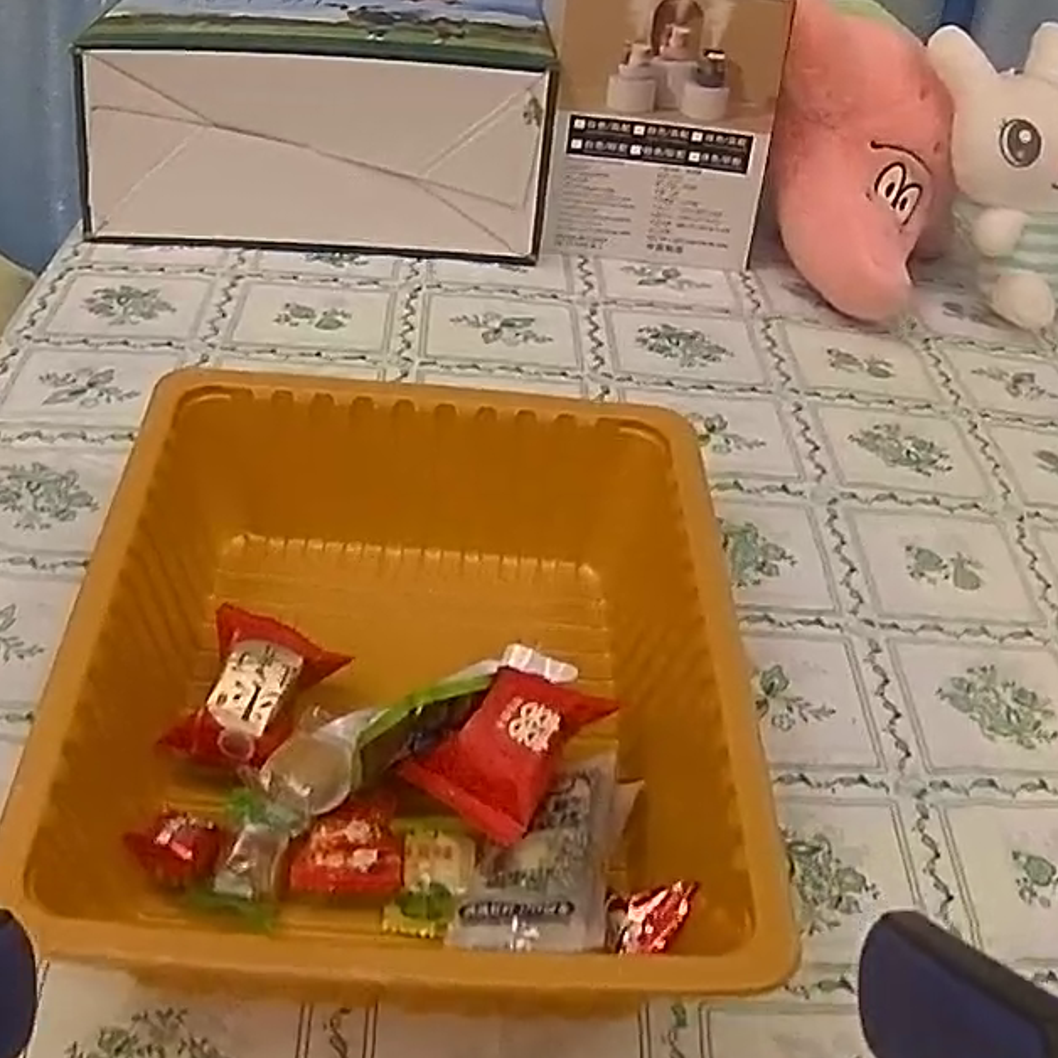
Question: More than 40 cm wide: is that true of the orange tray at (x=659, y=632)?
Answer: No.

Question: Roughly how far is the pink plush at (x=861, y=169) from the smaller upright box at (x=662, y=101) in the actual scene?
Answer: ~13.4 cm.

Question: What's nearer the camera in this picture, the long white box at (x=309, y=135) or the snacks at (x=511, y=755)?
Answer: The snacks.

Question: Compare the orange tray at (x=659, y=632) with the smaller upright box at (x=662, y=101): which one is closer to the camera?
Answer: The orange tray.

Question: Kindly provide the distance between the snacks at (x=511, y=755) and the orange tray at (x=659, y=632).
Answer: ~9.0 cm.

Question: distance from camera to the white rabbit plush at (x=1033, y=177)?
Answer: ~67.8 cm.

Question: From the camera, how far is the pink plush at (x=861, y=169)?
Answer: ~71.3 cm.

